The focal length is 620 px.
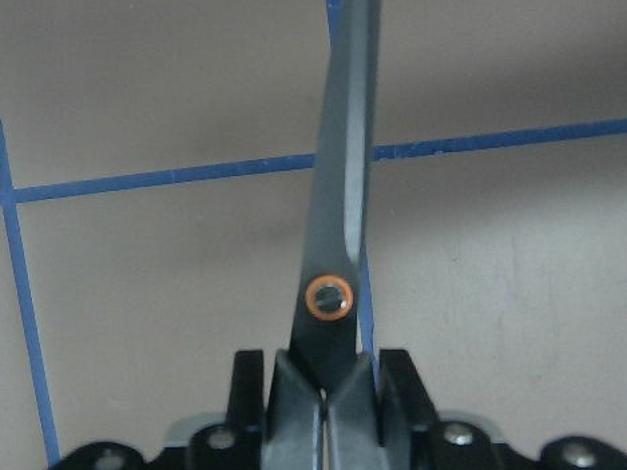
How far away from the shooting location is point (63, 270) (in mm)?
427

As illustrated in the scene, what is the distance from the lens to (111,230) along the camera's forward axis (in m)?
0.424

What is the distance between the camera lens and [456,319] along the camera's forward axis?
1.427 feet

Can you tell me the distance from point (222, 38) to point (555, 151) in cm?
23.5

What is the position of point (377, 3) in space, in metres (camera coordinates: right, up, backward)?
(0.014, 0.052, -0.139)

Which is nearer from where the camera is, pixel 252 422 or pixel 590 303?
pixel 252 422

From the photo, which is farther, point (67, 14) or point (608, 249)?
point (608, 249)

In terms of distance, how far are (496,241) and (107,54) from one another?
0.293 metres

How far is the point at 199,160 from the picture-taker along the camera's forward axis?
0.418 metres

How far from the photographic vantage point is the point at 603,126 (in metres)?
0.421

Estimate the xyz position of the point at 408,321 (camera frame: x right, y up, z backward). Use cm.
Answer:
(6.5, -5.9, -43.4)

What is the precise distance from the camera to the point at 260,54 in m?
0.409

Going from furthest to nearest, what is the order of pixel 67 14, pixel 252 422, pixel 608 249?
pixel 608 249 → pixel 67 14 → pixel 252 422

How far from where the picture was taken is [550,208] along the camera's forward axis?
42.7 cm

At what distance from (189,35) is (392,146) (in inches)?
6.14

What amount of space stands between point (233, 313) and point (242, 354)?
0.278m

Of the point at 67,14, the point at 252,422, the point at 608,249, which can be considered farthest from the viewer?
the point at 608,249

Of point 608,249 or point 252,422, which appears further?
point 608,249

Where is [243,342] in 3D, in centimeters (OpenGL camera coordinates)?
(-4.9, -7.6, -43.6)

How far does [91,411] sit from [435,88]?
0.331 meters

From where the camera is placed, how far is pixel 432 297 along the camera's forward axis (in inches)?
17.03

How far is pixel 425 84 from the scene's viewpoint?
41.4cm

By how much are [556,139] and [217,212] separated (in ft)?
0.766
